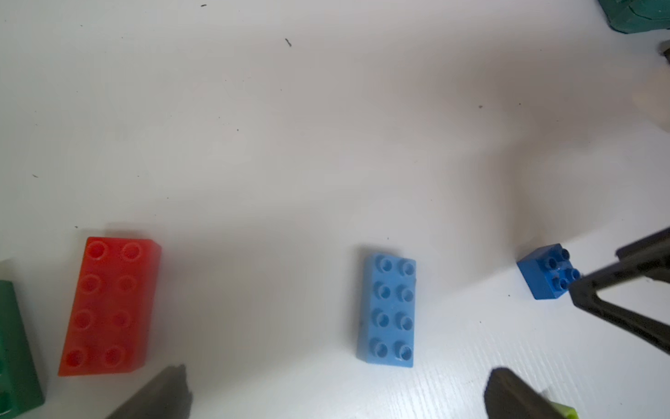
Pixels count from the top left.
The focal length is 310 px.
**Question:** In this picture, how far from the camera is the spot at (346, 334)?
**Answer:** 8.0 in

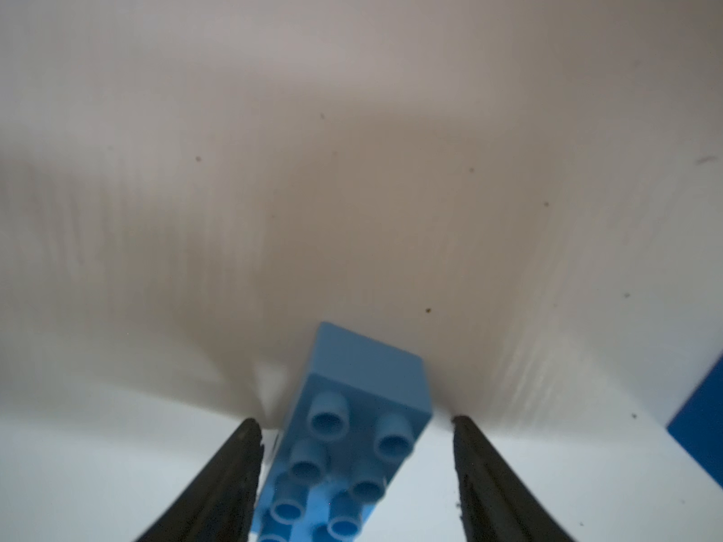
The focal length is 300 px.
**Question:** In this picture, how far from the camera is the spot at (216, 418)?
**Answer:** 4.0 in

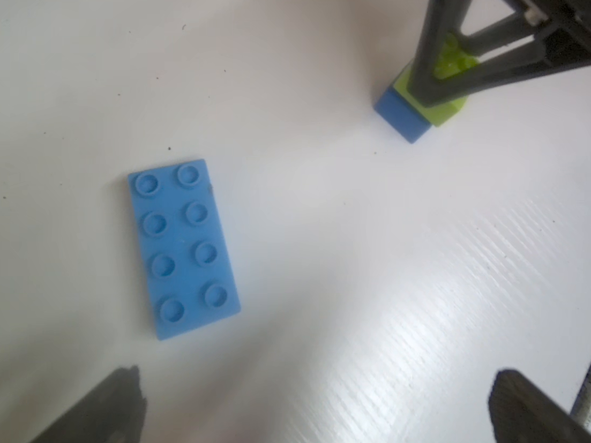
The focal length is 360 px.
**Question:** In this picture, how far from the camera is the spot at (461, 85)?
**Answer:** 6.0 in

